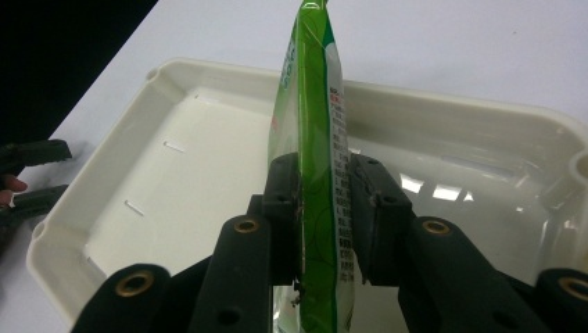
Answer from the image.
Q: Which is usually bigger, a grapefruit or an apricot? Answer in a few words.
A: A grapefruit
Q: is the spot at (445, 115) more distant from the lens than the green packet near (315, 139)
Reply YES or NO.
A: YES
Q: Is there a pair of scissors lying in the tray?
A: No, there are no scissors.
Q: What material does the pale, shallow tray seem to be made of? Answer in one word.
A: Plastic
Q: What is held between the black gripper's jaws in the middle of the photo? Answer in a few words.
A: A green packet
